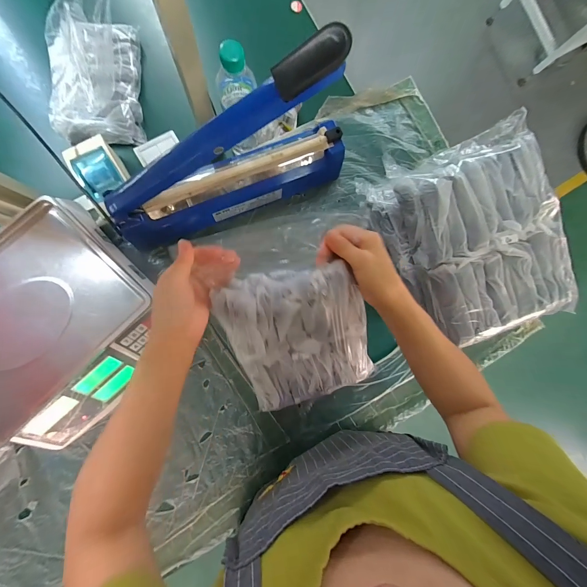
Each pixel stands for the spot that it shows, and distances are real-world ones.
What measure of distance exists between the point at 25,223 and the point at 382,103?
0.65 metres

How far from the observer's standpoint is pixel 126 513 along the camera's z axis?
0.829 feet

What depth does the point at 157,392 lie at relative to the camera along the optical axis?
0.27 metres

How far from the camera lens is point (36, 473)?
0.45 m

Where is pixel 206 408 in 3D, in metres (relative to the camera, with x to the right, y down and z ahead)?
(-0.158, 0.209, 0.493)

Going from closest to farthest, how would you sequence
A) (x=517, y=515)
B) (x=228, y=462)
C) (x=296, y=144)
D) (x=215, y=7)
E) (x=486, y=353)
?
(x=517, y=515), (x=296, y=144), (x=228, y=462), (x=486, y=353), (x=215, y=7)

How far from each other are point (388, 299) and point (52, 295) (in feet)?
1.43

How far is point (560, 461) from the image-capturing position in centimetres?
24.7

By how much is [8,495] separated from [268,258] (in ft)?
1.94

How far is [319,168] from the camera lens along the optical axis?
1.604 ft

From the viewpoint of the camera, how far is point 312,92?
298 mm

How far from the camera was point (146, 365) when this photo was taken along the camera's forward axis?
0.27 meters

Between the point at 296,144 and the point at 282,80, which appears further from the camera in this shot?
the point at 296,144

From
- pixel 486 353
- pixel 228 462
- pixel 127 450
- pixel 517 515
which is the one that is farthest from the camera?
pixel 486 353

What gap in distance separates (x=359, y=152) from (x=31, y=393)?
0.67 metres

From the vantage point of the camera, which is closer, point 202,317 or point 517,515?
point 517,515

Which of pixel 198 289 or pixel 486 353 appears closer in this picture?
pixel 198 289

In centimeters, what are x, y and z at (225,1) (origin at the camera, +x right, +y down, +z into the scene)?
(-16.0, -68.4, 63.6)

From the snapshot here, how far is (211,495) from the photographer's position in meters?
0.49

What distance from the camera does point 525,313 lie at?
37.9 cm

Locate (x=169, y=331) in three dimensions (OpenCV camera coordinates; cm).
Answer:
(-13.0, 4.0, 28.5)

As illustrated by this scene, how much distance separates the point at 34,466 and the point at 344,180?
744 millimetres

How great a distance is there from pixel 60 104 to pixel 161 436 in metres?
0.62
